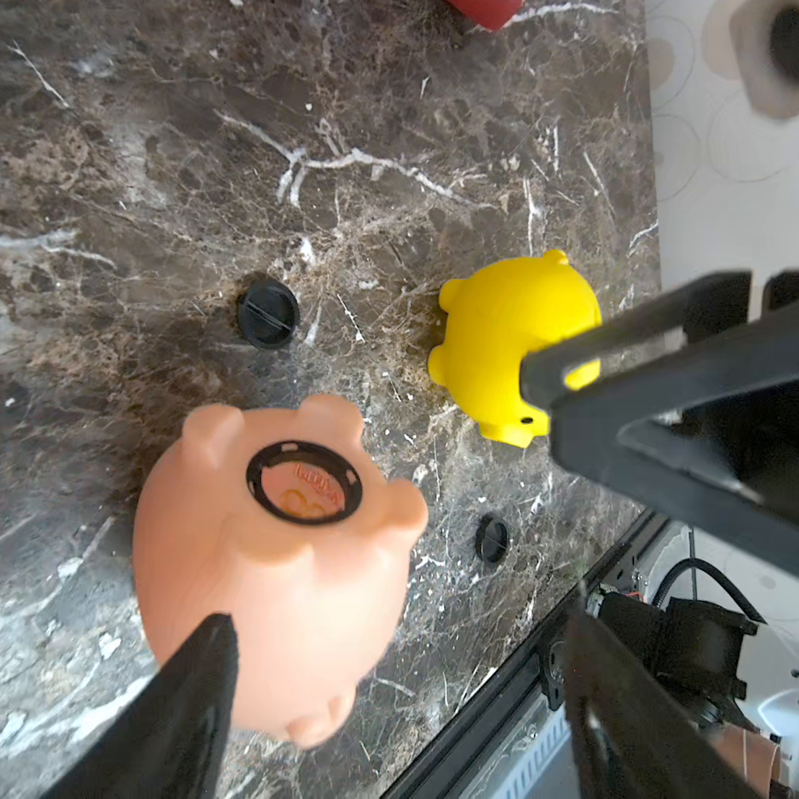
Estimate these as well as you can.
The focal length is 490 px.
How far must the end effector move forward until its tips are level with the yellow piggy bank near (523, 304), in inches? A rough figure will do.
8 inches

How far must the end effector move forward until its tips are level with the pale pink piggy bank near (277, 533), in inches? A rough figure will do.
2 inches

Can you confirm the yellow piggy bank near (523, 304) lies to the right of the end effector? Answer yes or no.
Yes

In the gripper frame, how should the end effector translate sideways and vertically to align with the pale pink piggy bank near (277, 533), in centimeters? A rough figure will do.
Left 4 centimeters, down 3 centimeters

